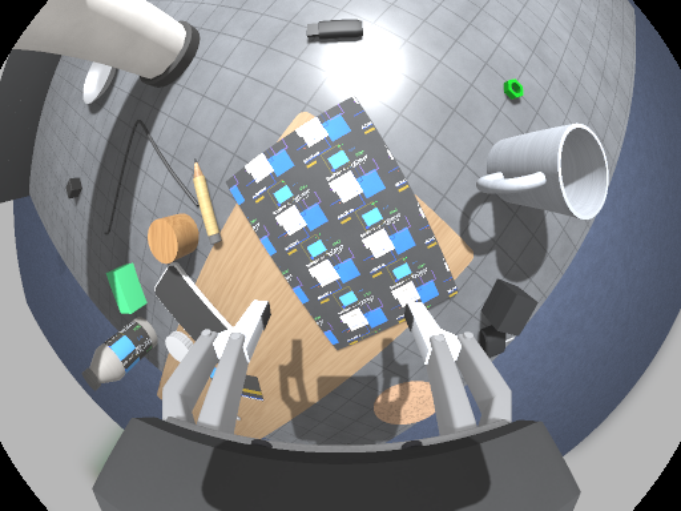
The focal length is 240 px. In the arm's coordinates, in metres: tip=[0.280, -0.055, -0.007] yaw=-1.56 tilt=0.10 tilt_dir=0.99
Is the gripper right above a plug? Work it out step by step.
Plug: pixel (335, 29)
Going straight down, the gripper lands at: (346, 258)
Error right in the image ≈ -0.013 m
Error up in the image ≈ 0.220 m
Image right, in the arm's axes = (cos(yaw), sin(yaw)) = (cos(-1.56), sin(-1.56)) = (0.011, -1.000)
Image up, in the arm's axes = (-sin(yaw), cos(yaw)) = (1.000, 0.011)
Move = error right × image right + error up × image up = -0.013 × (0.011, -1.000) + 0.220 × (1.000, 0.011) = (0.220, 0.015) m
Target = tip + move = (0.280, -0.055) + (0.220, 0.015) = (0.500, -0.040) m
Length of the move = √(0.220² + 0.015²) = 0.221 m
Lined up (within 0.02 m)? 0.221 ≥ 0.02, so no
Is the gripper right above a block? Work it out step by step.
Block: pixel (508, 308)
Going straight down, the gripper lands at: (346, 258)
Error right in the image ≈ 0.159 m
Error up in the image ≈ -0.035 m
Image right, in the arm's axes = (cos(yaw), sin(yaw)) = (cos(-1.56), sin(-1.56)) = (0.011, -1.000)
Image up, in the arm's axes = (-sin(yaw), cos(yaw)) = (1.000, 0.011)
Move = error right × image right + error up × image up = 0.159 × (0.011, -1.000) + (-0.035) × (1.000, 0.011) = (-0.033, -0.159) m
Target = tip + move = (0.280, -0.055) + (-0.033, -0.159) = (0.247, -0.214) m
Length of the move = √((-0.033)² + (-0.159)²) = 0.162 m
Lined up (within 0.02 m)? 0.162 ≥ 0.02, so no
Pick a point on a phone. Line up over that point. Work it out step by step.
Phone: pixel (188, 304)
Going straight down, the gripper lands at: (346, 258)
Error right in the image ≈ -0.193 m
Error up in the image ≈ -0.067 m
Image right, in the arm's axes = (cos(yaw), sin(yaw)) = (cos(-1.56), sin(-1.56)) = (0.011, -1.000)
Image up, in the arm's axes = (-sin(yaw), cos(yaw)) = (1.000, 0.011)
Move = error right × image right + error up × image up = -0.193 × (0.011, -1.000) + (-0.067) × (1.000, 0.011) = (-0.069, 0.192) m
Target = tip + move = (0.280, -0.055) + (-0.069, 0.192) = (0.211, 0.137) m
Length of the move = √((-0.069)² + 0.192²) = 0.204 m
Lined up before the move (within 0.02 m)? 0.204 ≥ 0.02, so no
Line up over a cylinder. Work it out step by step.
Cylinder: pixel (173, 237)
Going straight down, the gripper lands at: (346, 258)
Error right in the image ≈ -0.168 m
Error up in the image ≈ 0.024 m
Image right, in the arm's axes = (cos(yaw), sin(yaw)) = (cos(-1.56), sin(-1.56)) = (0.011, -1.000)
Image up, in the arm's axes = (-sin(yaw), cos(yaw)) = (1.000, 0.011)
Move = error right × image right + error up × image up = -0.168 × (0.011, -1.000) + 0.024 × (1.000, 0.011) = (0.022, 0.168) m
Target = tip + move = (0.280, -0.055) + (0.022, 0.168) = (0.302, 0.113) m
Length of the move = √(0.022² + 0.168²) = 0.169 m
Lined up before the move (within 0.02 m)? 0.169 ≥ 0.02, so no
